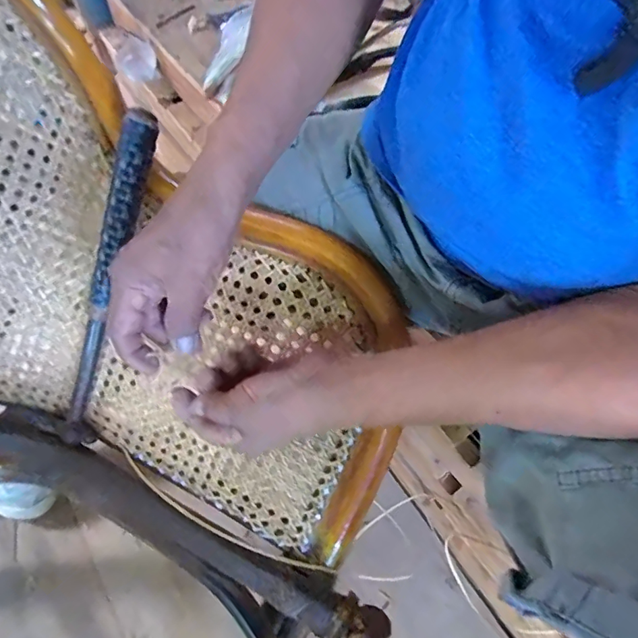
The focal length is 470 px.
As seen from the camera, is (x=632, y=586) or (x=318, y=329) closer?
(x=632, y=586)

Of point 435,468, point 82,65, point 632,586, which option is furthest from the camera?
point 435,468

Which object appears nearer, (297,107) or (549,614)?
(549,614)

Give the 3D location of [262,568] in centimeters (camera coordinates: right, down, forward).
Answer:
(-5.0, 22.1, 41.2)

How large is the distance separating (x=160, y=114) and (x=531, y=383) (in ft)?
2.21

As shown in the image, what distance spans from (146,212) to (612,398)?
0.39 meters

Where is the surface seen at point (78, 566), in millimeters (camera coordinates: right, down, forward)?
(-314, 324, 610)

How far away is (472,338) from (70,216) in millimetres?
373

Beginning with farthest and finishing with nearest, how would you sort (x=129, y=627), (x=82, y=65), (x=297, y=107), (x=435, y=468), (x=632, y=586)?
(x=129, y=627), (x=435, y=468), (x=82, y=65), (x=297, y=107), (x=632, y=586)

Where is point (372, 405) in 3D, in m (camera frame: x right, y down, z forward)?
(0.034, 0.055, 0.294)

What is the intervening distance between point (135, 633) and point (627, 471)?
1.990 ft

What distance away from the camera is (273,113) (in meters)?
0.30

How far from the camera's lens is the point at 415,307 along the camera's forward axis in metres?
0.38

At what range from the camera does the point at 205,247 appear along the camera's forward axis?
0.29 meters

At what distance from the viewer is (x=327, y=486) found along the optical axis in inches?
15.94

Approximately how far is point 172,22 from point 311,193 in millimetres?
454

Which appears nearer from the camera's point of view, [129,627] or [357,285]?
[357,285]

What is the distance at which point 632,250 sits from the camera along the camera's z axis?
0.25m

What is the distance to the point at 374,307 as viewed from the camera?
1.282 feet

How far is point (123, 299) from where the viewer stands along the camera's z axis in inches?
11.48

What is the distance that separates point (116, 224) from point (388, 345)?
25.6cm

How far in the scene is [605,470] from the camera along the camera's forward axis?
9.98 inches

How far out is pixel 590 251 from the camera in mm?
258
